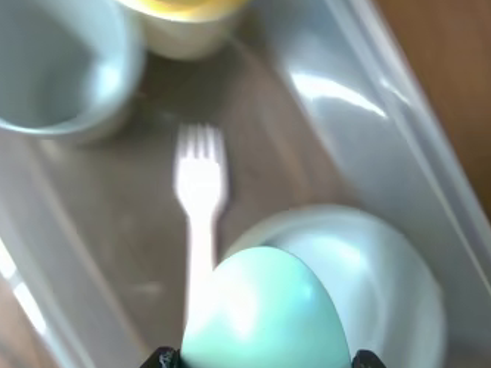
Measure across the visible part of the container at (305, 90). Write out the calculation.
True size ≈ 28.2 cm
Edges: (15, 292), (401, 58)
Apparent size = √((401 − 15)² + (292 − 58)²) = 451 px
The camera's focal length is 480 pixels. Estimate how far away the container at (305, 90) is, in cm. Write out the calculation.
Depth = focal length × true size / apparent size = 480 × 28.2 / 451 = 30.0 cm
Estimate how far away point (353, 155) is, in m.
0.312
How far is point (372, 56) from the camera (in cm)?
31.7
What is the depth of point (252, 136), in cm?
30.0
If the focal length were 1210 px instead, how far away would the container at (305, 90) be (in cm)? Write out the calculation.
Depth = focal length × true size / apparent size = 1210 × 28.2 / 451 = 75.7 cm
